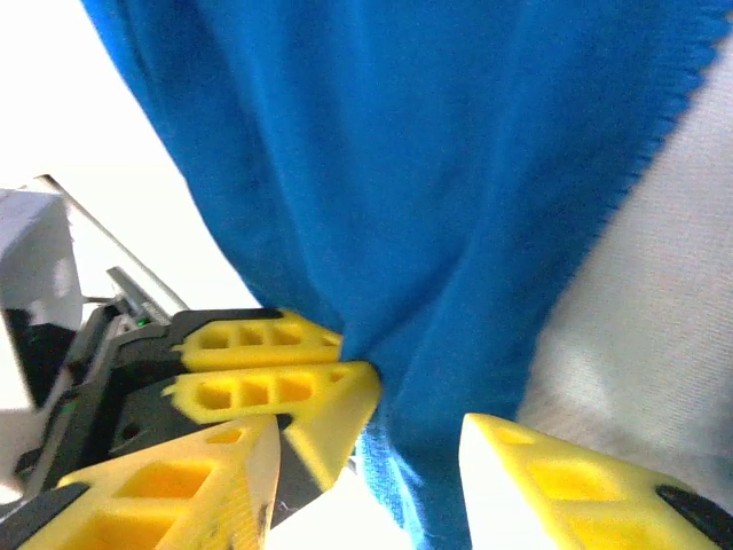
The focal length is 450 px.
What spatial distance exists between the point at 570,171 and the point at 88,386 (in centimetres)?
14.6

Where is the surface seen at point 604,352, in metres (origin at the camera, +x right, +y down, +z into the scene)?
(0.052, 0.017, 0.096)

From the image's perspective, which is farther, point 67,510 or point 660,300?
point 660,300

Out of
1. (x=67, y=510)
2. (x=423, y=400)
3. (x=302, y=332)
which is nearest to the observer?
(x=67, y=510)

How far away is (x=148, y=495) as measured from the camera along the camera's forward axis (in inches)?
2.76

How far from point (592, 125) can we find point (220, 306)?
9.02 inches

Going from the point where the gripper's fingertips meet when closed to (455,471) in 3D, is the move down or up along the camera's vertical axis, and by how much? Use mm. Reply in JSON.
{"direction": "down", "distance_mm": 26}

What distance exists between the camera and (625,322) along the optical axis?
0.295 ft

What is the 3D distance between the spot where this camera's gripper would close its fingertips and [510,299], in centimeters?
4.2

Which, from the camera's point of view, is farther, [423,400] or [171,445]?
[423,400]

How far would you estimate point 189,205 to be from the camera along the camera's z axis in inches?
9.10

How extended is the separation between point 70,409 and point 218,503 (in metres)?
0.100

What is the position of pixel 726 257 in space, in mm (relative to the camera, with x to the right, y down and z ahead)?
(60, -3, 73)

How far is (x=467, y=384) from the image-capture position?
4.52 inches

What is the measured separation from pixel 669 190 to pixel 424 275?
0.057 meters

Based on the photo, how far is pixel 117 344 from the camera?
0.501 ft

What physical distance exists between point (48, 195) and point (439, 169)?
103mm

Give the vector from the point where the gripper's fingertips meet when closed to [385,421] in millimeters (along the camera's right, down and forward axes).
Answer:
(6, 14, 54)

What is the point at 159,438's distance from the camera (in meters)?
0.120

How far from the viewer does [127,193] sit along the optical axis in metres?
0.298

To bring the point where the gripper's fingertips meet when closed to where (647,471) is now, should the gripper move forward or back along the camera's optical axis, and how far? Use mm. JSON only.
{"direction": "back", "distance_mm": 27}

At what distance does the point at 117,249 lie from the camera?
39.1 centimetres

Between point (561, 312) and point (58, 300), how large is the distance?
0.137m

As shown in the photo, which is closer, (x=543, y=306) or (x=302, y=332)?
(x=543, y=306)

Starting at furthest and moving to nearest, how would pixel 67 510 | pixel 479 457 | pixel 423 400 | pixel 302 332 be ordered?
pixel 302 332
pixel 423 400
pixel 479 457
pixel 67 510

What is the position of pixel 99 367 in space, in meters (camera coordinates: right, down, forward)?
(-0.089, 0.031, 0.150)

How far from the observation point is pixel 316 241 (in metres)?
0.133
